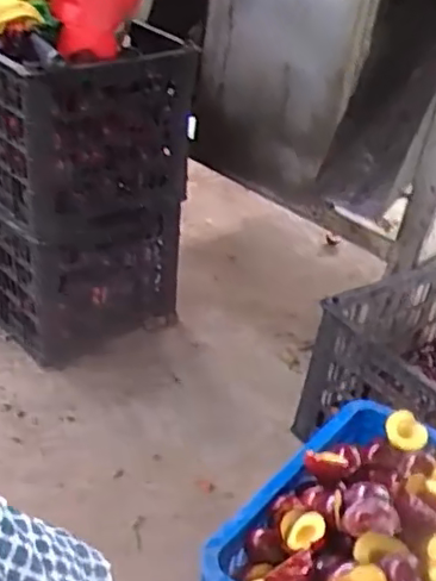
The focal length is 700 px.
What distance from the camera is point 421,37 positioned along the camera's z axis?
1.248 meters

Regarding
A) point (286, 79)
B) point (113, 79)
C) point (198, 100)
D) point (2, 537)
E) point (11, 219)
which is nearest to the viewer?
point (2, 537)

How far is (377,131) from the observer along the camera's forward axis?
4.585ft

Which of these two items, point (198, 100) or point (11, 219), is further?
point (198, 100)

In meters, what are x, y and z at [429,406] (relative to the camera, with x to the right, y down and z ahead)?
(0.370, 0.203, 1.215)

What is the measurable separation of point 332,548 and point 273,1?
3.427 ft

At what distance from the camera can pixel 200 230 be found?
1.869 meters

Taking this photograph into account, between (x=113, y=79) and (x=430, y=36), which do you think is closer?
(x=113, y=79)

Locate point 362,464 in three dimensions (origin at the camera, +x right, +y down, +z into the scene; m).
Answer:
(0.178, 0.214, 0.850)

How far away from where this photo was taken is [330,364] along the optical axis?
1199 millimetres

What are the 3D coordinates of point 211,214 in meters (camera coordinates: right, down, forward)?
(-0.018, -0.217, 2.048)

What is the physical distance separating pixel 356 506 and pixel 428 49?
874 mm

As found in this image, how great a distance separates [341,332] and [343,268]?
2.308 ft

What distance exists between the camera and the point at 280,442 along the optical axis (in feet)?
4.084

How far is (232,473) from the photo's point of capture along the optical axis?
1168mm

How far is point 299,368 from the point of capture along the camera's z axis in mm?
1465

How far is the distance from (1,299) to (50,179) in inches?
14.51

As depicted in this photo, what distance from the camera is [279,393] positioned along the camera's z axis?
1355mm

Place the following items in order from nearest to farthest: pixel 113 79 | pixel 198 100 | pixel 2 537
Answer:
pixel 2 537
pixel 113 79
pixel 198 100

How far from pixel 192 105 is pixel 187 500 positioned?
33.22 inches

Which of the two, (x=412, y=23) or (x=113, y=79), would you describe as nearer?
(x=113, y=79)

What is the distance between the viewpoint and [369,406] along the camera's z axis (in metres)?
0.908
